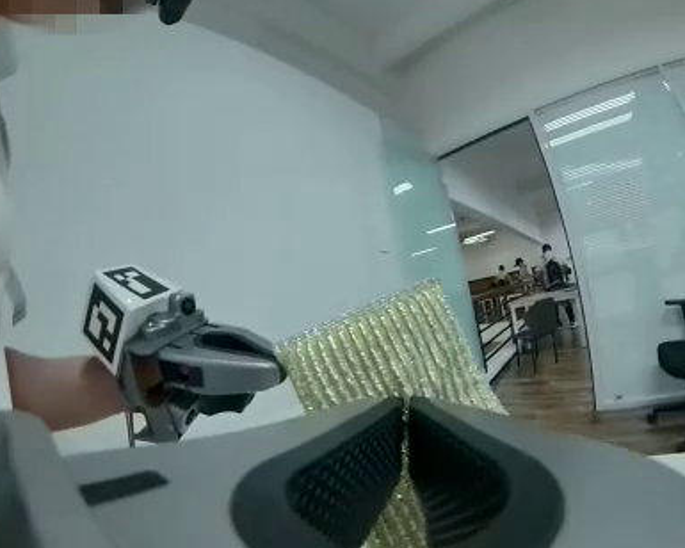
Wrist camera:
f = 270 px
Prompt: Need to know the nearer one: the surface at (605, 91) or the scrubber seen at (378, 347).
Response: scrubber seen at (378, 347)

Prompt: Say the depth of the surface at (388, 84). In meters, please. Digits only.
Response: 2.47

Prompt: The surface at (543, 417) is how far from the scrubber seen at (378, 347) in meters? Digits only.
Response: 2.37

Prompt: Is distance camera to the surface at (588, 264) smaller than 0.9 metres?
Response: no

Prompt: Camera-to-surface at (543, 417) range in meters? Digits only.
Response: 1.57

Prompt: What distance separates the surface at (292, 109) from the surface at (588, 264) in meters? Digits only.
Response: 2.22

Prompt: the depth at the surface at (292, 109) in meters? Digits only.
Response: 1.40

